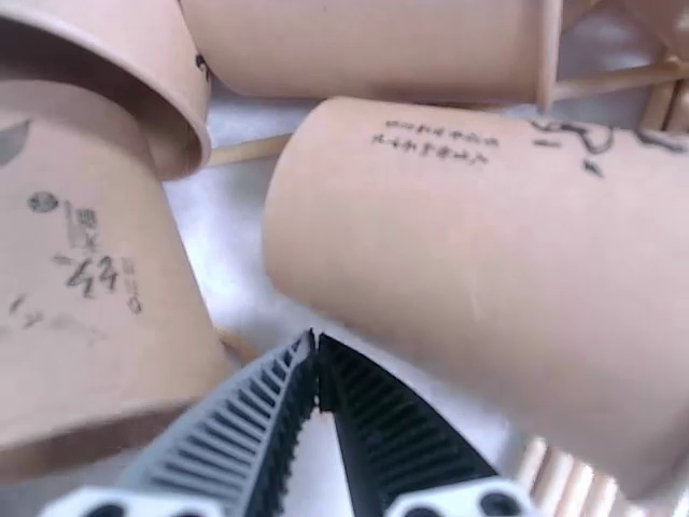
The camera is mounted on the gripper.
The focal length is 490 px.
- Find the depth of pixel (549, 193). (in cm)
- 8.5cm
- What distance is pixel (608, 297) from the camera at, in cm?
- 7.7cm
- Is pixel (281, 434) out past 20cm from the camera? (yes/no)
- No
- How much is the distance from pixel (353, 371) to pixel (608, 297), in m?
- 0.053m
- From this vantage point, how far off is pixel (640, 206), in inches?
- 3.1in
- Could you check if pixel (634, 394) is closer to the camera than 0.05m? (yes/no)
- No
